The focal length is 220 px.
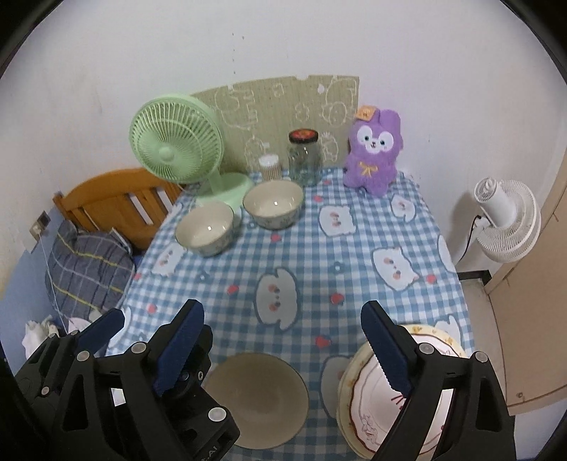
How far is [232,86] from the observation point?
0.44 m

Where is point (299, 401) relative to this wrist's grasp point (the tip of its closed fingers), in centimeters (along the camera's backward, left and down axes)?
(-7.1, -1.9, 14.3)

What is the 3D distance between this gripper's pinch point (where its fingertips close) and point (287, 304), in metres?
0.24

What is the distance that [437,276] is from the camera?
341mm

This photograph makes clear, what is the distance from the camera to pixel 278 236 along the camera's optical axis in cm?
46.1

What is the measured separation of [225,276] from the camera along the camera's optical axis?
1.347ft

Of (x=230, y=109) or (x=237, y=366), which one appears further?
(x=230, y=109)

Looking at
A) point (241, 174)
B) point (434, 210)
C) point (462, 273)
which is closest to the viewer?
point (241, 174)

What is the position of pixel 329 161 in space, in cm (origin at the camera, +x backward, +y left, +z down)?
(-59.2, -13.6, -23.7)

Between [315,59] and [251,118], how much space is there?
23.2 centimetres

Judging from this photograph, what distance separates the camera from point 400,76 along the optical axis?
36.3 cm

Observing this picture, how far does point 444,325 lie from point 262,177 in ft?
1.82

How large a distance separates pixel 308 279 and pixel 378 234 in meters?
0.18

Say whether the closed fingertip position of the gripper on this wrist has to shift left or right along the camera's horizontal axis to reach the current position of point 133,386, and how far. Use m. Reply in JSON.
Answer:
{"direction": "left", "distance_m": 0.050}

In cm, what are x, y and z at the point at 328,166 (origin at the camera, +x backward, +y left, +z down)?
(-60.2, -13.7, -22.6)

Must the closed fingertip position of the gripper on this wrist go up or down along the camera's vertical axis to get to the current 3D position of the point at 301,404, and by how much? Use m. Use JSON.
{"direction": "down", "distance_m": 0.146}

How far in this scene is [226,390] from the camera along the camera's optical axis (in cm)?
22.1

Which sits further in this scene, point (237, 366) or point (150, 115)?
point (150, 115)

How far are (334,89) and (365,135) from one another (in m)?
0.14

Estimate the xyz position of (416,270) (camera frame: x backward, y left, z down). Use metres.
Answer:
(-0.361, -0.258, 0.053)

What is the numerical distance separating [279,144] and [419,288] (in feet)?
1.64

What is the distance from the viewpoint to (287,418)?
0.20 meters

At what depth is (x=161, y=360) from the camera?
0.07 meters

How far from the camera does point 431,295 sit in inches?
12.65

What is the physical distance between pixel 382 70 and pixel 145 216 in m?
1.00

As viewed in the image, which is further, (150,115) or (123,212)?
(123,212)

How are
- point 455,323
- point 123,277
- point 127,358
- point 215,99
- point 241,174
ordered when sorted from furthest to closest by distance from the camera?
1. point 123,277
2. point 241,174
3. point 215,99
4. point 455,323
5. point 127,358
